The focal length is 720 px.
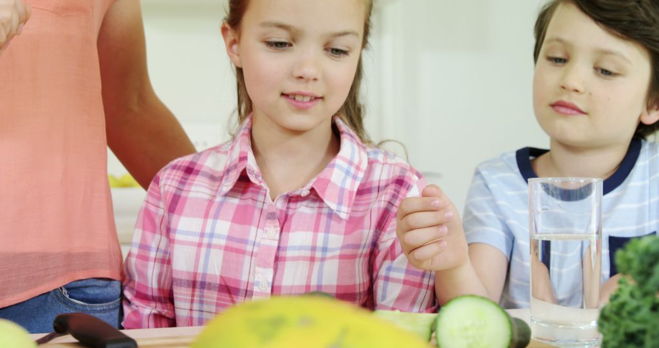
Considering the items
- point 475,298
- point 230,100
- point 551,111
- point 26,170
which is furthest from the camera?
point 230,100

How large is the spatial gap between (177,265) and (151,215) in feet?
0.35

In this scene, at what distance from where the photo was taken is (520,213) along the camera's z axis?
4.19 feet

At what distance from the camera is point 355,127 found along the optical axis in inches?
51.8

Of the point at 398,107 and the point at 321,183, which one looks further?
the point at 398,107

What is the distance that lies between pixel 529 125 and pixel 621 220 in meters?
1.68

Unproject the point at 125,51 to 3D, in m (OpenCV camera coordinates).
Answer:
(-0.38, -0.23, 1.32)

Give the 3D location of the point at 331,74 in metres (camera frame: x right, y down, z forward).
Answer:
(0.00, -0.15, 1.08)

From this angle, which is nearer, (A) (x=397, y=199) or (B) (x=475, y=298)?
(B) (x=475, y=298)

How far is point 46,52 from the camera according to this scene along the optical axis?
1092 millimetres

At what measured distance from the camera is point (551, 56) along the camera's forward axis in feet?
4.22

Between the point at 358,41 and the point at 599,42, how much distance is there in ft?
1.43

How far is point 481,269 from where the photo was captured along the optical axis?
3.94 ft

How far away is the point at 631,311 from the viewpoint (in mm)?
401

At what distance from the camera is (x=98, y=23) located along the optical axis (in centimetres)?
121

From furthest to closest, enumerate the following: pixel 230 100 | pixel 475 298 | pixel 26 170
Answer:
pixel 230 100
pixel 26 170
pixel 475 298

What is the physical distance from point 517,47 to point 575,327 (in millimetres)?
2326

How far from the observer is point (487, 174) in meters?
1.35

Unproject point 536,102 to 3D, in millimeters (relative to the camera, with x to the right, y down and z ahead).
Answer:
(375, -129, 1299)

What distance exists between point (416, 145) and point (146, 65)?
1594 millimetres

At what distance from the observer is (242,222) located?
1145mm

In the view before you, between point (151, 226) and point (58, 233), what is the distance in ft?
0.53

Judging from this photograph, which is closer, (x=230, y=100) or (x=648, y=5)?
(x=648, y=5)
